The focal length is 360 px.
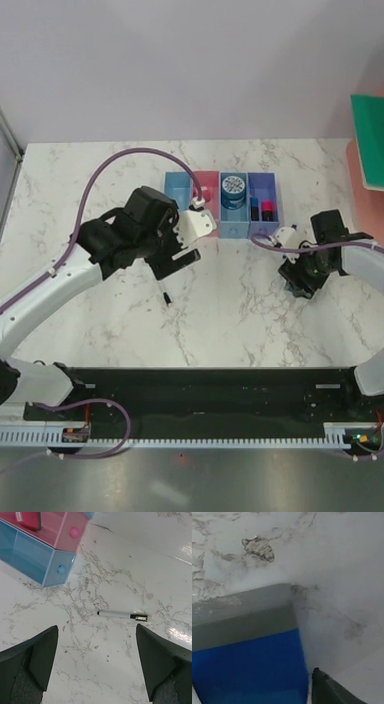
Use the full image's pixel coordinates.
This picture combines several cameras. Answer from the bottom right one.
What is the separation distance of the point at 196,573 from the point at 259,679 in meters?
0.05

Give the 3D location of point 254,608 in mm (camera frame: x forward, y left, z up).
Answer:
(124, 12, 0)

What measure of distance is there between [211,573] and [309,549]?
3.8cm

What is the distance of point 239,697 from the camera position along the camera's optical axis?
0.441 ft

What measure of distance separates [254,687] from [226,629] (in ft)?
0.09

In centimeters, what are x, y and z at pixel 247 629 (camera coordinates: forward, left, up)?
(12.4, 1.4, -0.7)

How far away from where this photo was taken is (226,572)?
134 mm

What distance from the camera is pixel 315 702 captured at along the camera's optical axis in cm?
13.9

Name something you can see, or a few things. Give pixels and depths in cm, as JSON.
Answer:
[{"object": "blue-and-grey eraser", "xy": [242, 668], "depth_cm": 12.9}]

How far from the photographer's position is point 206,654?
12.6 centimetres

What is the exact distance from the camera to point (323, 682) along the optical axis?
0.426 feet

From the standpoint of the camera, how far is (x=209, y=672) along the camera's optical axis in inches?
5.09

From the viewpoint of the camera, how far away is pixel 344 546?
134mm

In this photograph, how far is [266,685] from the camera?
0.13 meters

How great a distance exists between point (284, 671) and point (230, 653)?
21mm
